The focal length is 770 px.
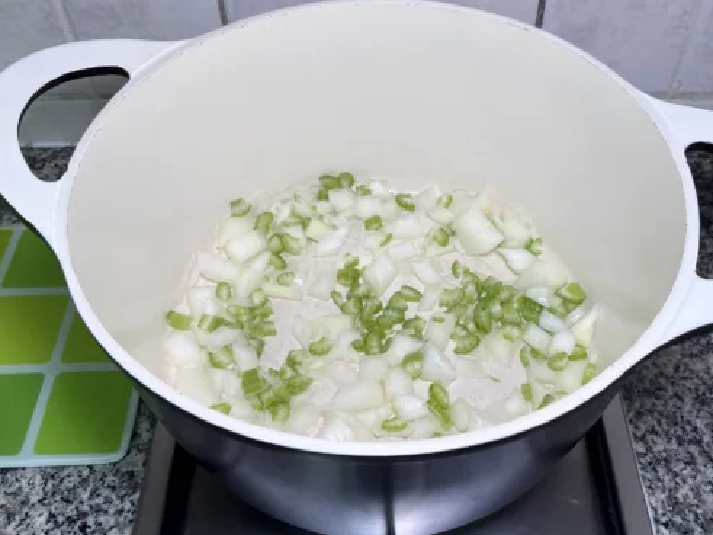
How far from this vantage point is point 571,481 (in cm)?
66

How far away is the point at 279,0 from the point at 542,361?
412 mm

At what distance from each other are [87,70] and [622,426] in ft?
1.77

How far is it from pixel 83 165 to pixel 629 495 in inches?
19.8

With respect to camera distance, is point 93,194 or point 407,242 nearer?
point 93,194

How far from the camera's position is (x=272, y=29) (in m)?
0.67

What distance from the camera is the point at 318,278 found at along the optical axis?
2.53ft

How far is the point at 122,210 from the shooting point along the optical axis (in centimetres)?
65

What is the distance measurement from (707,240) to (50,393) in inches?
27.3

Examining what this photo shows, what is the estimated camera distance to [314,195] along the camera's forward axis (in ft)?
2.66

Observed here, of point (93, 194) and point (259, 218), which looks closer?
point (93, 194)

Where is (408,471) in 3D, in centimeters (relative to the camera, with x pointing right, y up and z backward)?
(3, -11, -44)

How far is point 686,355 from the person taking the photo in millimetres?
739

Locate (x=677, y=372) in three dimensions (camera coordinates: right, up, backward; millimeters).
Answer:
(305, -100, -727)

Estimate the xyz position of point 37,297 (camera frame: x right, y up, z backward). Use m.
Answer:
(-0.33, -0.03, -0.81)

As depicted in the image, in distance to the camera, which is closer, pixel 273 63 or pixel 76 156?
pixel 76 156

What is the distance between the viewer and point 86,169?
0.58 m

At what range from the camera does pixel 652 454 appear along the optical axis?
679 mm

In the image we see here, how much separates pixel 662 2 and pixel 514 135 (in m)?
0.18

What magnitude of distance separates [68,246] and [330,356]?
0.87 ft

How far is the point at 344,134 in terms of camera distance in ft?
2.56
